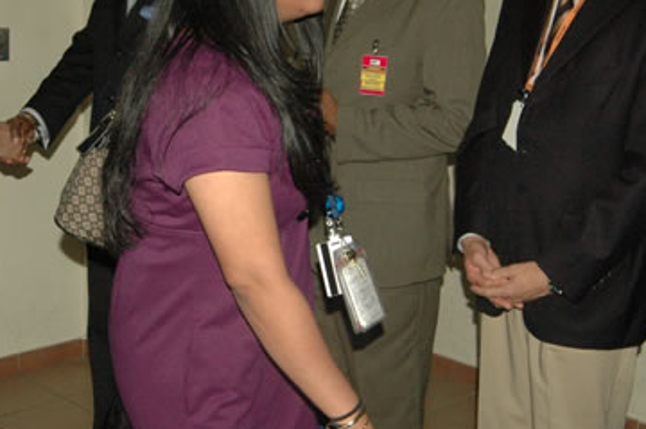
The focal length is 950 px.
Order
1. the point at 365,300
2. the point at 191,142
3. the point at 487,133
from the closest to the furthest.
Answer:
the point at 191,142 → the point at 365,300 → the point at 487,133

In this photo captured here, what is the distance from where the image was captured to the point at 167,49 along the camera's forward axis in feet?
5.03

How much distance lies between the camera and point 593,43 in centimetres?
225

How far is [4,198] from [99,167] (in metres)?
2.10

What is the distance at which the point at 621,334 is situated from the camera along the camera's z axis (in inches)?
91.3

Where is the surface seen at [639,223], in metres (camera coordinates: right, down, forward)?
(0.73, 0.02, 2.25)

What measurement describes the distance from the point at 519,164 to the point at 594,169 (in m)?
0.18

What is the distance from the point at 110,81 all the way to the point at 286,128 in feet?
4.74

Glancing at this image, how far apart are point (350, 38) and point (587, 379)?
1.09 metres

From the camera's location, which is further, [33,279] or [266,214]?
[33,279]

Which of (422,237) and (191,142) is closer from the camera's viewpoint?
(191,142)

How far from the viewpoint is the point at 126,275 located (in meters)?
1.60

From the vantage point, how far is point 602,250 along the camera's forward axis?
223cm

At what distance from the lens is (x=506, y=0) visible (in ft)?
8.57

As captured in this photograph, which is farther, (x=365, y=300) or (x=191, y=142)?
(x=365, y=300)

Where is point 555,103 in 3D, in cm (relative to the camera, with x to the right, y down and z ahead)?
(55, -27, 230)

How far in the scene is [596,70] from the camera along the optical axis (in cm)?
224

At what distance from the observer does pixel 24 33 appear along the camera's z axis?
3.77 m

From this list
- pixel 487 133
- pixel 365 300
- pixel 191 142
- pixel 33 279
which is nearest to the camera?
pixel 191 142

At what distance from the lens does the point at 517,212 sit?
2.37 meters

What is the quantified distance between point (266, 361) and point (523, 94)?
1157 mm

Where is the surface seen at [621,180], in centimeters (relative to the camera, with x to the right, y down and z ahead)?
(68, -8, 223)

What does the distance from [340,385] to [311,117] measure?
0.44 m
